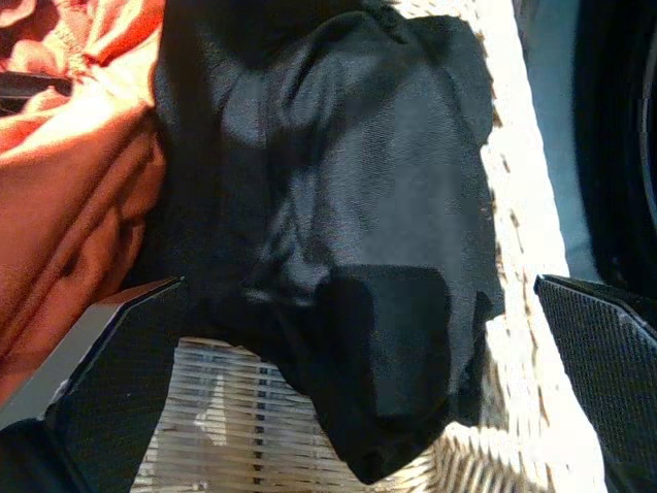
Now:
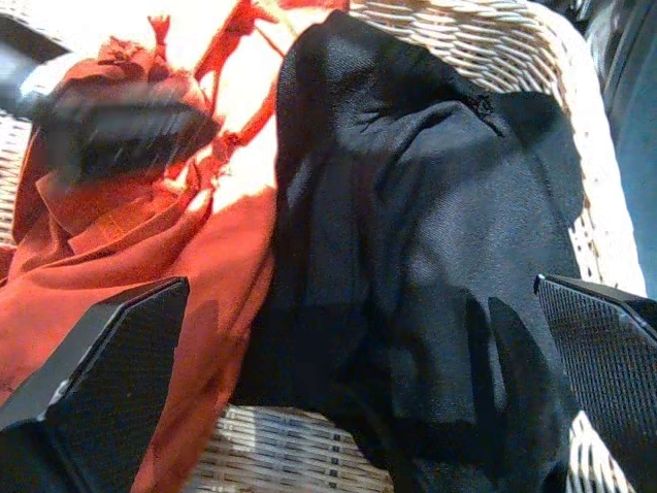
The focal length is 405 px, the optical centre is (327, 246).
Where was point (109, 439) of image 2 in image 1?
on the gripper
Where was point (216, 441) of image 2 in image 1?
hidden
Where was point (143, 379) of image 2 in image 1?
on the gripper
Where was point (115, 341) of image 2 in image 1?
on the gripper
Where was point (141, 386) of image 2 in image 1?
on the gripper
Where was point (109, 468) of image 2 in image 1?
on the gripper
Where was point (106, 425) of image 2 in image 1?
on the gripper
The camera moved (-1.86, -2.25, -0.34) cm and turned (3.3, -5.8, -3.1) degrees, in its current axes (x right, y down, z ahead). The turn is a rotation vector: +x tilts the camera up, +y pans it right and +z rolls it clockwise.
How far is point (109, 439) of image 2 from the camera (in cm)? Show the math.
Match in image 1: it moves with the camera, so can't triangulate
Depth ≈ 6.6 cm
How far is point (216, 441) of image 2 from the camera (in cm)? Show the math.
Match in image 1: hidden, so can't triangulate
Depth ≈ 18.1 cm
